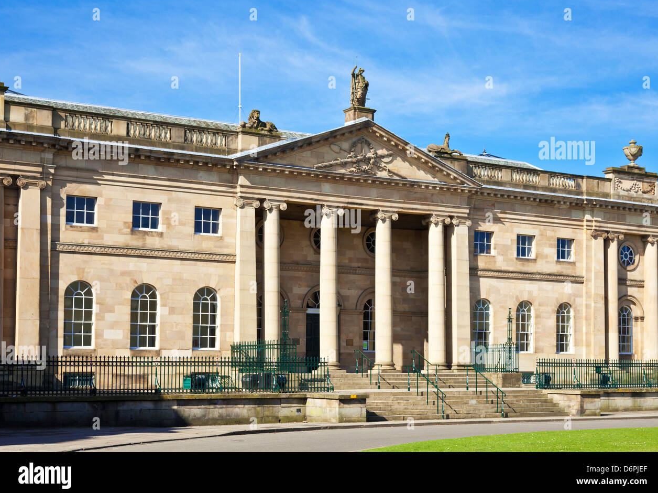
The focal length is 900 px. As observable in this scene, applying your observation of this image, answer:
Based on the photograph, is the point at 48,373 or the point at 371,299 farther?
the point at 371,299

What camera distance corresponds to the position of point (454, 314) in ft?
139

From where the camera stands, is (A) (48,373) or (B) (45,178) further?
(B) (45,178)

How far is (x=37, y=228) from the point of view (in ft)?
111

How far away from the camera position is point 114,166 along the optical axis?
35.8 meters

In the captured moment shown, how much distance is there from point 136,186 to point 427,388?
14.1 meters

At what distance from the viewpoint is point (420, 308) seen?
146ft

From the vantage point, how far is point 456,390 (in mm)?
35901

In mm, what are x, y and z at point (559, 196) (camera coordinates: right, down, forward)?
(11886, -2550, 46258)

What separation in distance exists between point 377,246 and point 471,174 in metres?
7.02

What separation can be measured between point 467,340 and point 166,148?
54.3 ft

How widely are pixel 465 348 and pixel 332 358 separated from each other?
7.42m

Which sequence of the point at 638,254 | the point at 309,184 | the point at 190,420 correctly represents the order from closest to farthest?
the point at 190,420 < the point at 309,184 < the point at 638,254

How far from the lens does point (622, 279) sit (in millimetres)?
48690

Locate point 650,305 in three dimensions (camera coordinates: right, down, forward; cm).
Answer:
(1755, 322, 4903)

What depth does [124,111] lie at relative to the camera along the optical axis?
4134cm

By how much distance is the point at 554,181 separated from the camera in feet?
154

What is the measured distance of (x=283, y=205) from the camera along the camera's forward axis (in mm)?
38223

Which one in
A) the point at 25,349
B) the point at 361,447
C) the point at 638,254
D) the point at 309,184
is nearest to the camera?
the point at 361,447

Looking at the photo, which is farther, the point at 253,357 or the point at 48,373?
the point at 253,357
